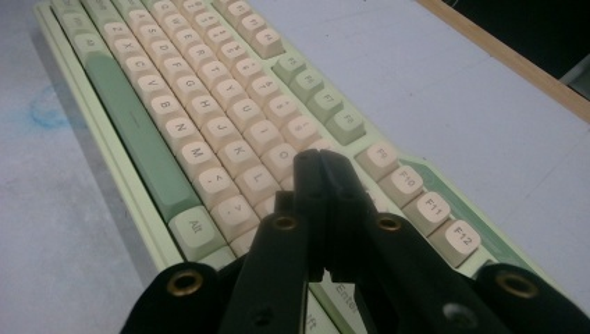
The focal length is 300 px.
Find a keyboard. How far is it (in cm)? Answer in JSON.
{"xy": [205, 100], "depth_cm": 17.4}
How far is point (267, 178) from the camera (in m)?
0.152
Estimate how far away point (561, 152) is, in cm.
26.3
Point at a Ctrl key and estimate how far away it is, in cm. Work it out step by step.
Pixel: (195, 233)
Opposite edges: (183, 211), (206, 252)
Span in the image = sqrt((206 - 183)^2 + (252 - 211)^2) = 47 px
Real span ≈ 2.2 cm
Depth = focal length * real span / span in the image = 300 * 2.2 / 47 = 14.0 cm
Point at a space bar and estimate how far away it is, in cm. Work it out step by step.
Pixel: (174, 198)
Opposite edges: (123, 143), (153, 125)
Span in the image = sqrt((153 - 123)^2 + (143 - 125)^2) = 35 px
Real span ≈ 1.7 cm
Depth = focal length * real span / span in the image = 300 * 1.7 / 35 = 14.6 cm
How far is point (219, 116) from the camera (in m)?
0.172
